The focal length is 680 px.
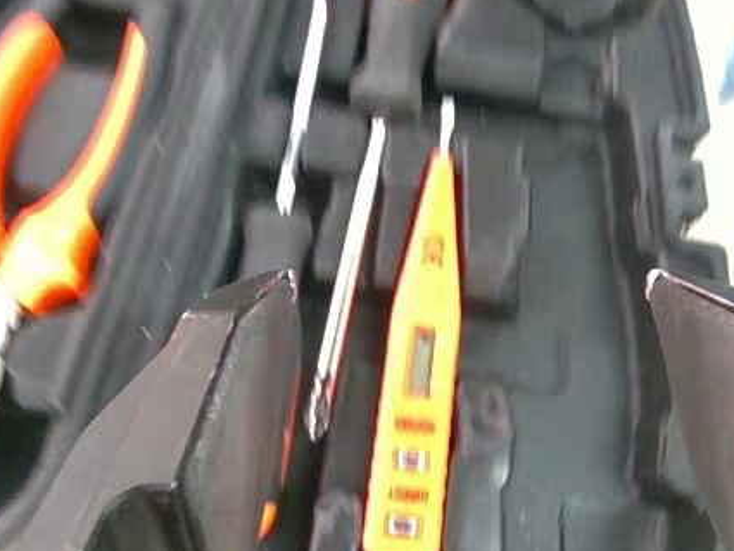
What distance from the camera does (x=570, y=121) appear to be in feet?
0.714

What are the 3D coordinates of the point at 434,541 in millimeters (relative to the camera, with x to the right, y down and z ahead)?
(15, 58, 149)

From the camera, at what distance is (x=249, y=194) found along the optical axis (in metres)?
0.193

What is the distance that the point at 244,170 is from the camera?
19.5 cm

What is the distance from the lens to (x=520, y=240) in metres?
0.183

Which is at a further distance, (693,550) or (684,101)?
(684,101)

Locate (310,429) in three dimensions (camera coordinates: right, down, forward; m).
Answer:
(-0.013, 0.037, 0.167)

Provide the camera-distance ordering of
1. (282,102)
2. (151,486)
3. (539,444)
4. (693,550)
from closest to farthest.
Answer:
(151,486) < (693,550) < (539,444) < (282,102)

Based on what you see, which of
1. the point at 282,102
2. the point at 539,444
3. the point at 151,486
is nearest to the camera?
the point at 151,486

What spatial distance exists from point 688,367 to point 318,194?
4.38 inches

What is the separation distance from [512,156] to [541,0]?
0.072 m

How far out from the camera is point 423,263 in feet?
0.583

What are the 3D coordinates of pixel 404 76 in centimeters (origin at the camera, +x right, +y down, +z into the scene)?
(1.1, -5.9, 20.1)

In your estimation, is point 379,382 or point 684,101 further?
point 684,101

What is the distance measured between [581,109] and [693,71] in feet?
0.118

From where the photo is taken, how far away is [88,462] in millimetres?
72

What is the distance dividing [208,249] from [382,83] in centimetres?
7.0

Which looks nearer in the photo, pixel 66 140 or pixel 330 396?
pixel 330 396

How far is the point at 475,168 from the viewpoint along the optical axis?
0.632 ft

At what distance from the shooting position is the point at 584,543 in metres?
0.165

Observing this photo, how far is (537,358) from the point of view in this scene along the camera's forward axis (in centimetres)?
18.7

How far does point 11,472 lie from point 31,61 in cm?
11.8

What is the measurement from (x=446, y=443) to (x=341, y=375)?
0.106 ft
